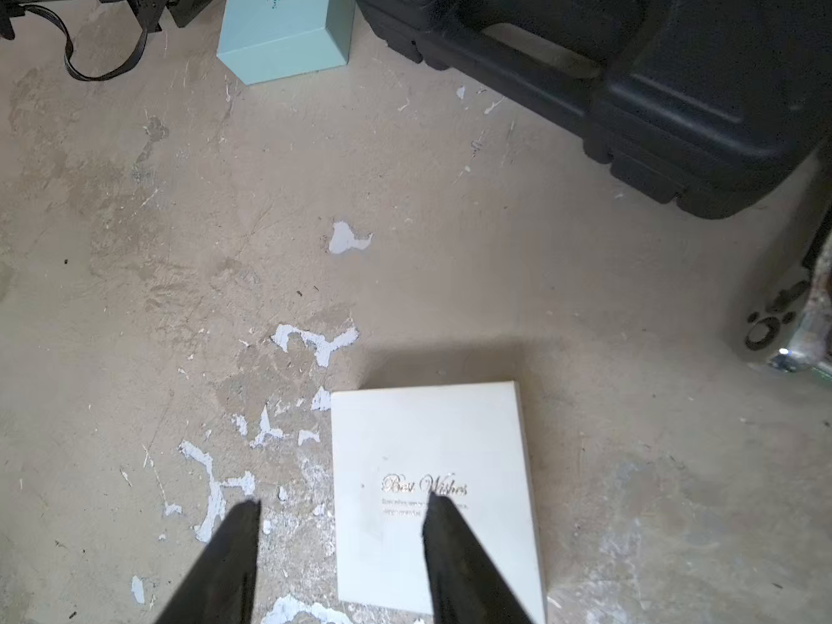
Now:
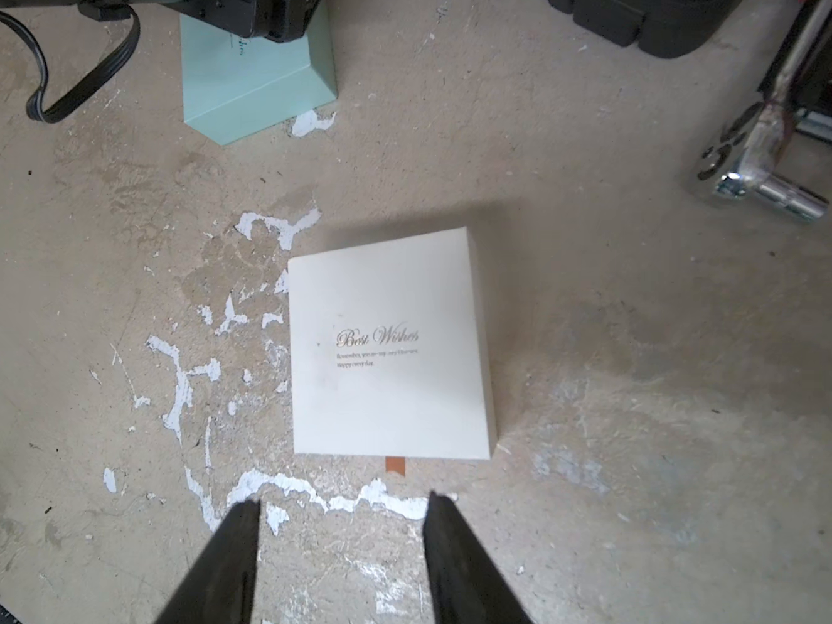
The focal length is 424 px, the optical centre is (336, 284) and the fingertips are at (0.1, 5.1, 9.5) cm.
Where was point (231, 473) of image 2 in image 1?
[265, 596]
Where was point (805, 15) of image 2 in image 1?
out of view
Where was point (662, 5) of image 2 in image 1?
[705, 187]
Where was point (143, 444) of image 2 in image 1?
[173, 555]
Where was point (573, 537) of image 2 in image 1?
out of view
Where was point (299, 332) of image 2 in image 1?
[343, 470]
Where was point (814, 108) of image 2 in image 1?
out of view
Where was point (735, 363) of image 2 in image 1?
[795, 536]
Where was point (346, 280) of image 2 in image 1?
[392, 423]
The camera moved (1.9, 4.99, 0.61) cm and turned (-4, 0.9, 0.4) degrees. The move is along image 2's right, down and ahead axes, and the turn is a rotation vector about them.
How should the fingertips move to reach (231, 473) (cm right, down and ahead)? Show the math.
In image 1: (265, 596)
Lens distortion: small, but non-square pixels can throw off triangulation
Depth: about 26.4 cm
Right of the camera: about -6.5 cm
Down from the camera: about 11.0 cm
From the fingertips = (right, down, depth) - fingertips = (-6.5, 11.0, 26.4) - (0.1, 5.1, 9.5) = (-6.6, 5.9, 16.9) cm
Would closing now pinch that exact spot? no
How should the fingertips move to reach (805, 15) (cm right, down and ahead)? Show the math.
In image 1: out of view, so can't triangulate
Depth: about 16.1 cm
Right of the camera: about 17.9 cm
Down from the camera: about -9.5 cm
From the fingertips = (right, down, depth) - fingertips = (17.9, -9.5, 16.1) - (0.1, 5.1, 9.5) = (17.8, -14.6, 6.6) cm
Would closing now pinch that exact spot? no
